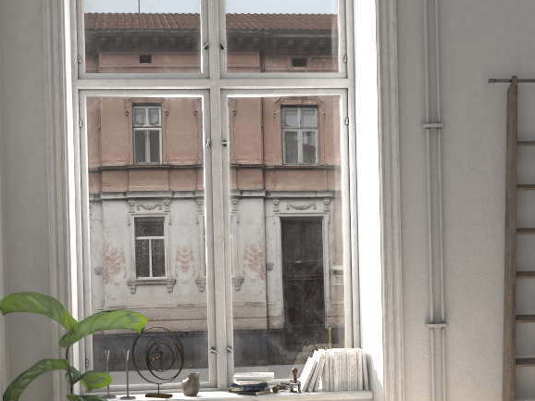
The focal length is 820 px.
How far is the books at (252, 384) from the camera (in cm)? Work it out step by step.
Edges: (231, 385), (268, 385)
Physical size: about 22.7 cm
Apparent size = 268 - 231 = 37 px
Distance from the camera = focal length * physical size / apparent size = 820 * 22.7 / 37 = 503.1 cm
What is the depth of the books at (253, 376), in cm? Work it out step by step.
Edges: (233, 376), (273, 376)
Physical size: about 25.1 cm
Apparent size = 273 - 233 = 40 px
Distance from the camera = focal length * physical size / apparent size = 820 * 25.1 / 40 = 514.5 cm
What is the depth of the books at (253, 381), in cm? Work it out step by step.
Edges: (232, 380), (269, 382)
Physical size: about 22.4 cm
Apparent size = sqrt((269 - 232)^2 + (382 - 380)^2) = 37 px
Distance from the camera = focal length * physical size / apparent size = 820 * 22.4 / 37 = 496.4 cm
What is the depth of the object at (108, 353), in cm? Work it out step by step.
Edges: (105, 351), (112, 399)
Physical size: about 29.6 cm
Apparent size = sqrt((112 - 105)^2 + (399 - 351)^2) = 49 px
Distance from the camera = focal length * physical size / apparent size = 820 * 29.6 / 49 = 495.3 cm
